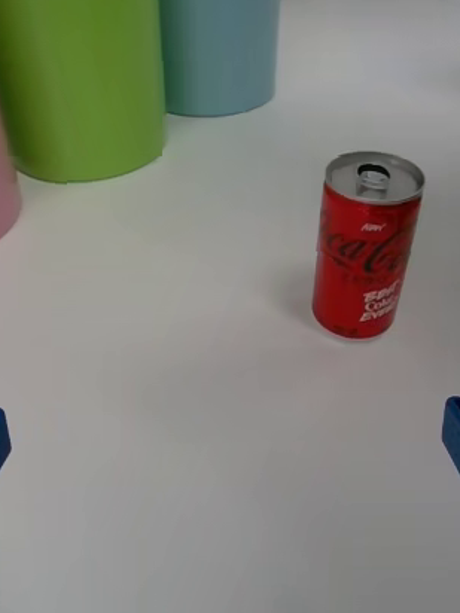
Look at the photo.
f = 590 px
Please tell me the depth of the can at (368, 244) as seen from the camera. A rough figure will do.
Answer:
30 cm
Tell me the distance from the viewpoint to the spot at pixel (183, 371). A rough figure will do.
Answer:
34 cm
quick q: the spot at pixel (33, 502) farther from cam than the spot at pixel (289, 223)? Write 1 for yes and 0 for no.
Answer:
0
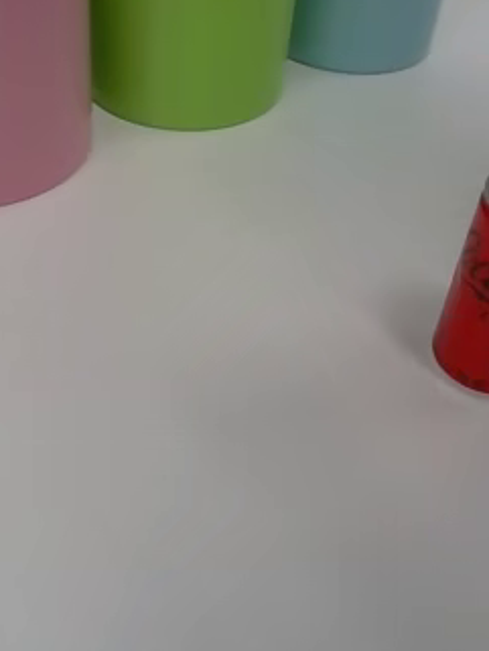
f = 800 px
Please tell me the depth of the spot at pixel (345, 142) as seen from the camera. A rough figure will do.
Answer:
55 cm
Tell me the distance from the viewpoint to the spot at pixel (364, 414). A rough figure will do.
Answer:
37 cm
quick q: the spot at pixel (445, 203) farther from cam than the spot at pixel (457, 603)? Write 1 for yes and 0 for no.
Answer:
1
